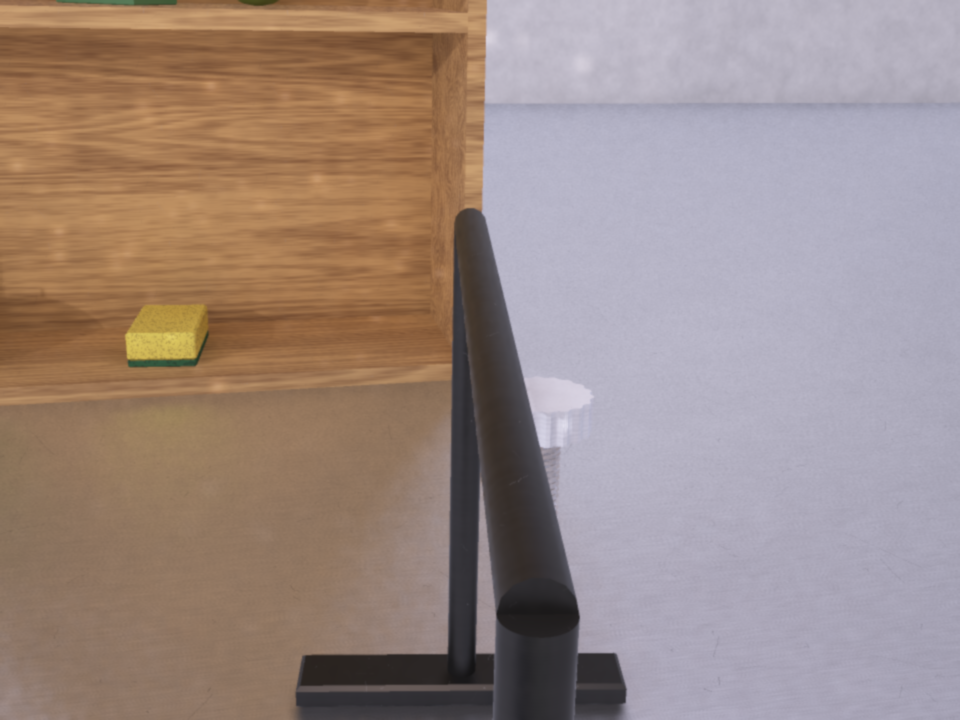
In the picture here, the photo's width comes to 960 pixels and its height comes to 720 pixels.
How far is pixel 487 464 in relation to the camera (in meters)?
0.233

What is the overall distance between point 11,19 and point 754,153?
1.789 meters

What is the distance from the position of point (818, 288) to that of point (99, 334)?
80.0 centimetres

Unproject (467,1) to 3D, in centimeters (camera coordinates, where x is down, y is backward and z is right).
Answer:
(-28.4, -88.2, -1.0)

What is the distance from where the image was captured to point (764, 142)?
8.209ft

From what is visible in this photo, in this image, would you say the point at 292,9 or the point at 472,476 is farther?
the point at 292,9

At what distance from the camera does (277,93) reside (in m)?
1.017

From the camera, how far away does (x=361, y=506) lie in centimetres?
74.3

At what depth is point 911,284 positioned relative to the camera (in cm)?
133.2

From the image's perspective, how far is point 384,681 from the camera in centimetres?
53.9

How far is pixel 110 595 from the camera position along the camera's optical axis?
2.069 ft

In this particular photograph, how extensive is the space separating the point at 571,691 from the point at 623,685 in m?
0.375

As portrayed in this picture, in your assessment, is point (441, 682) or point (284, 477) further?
point (284, 477)

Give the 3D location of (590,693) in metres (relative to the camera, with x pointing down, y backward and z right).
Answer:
(0.162, -0.541, 0.054)

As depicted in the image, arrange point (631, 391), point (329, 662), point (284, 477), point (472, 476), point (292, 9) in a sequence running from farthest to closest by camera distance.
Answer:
point (631, 391) → point (292, 9) → point (284, 477) → point (329, 662) → point (472, 476)

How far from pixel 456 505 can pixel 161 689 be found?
0.178 meters

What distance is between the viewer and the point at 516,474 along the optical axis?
0.221 m

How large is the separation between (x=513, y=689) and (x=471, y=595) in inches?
13.89

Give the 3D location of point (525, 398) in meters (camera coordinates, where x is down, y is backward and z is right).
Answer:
(0.009, -0.268, 0.011)

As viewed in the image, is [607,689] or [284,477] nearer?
[607,689]

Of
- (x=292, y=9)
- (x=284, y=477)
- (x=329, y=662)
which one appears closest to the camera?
(x=329, y=662)

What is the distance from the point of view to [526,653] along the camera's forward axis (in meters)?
0.180

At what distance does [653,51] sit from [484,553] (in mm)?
2761
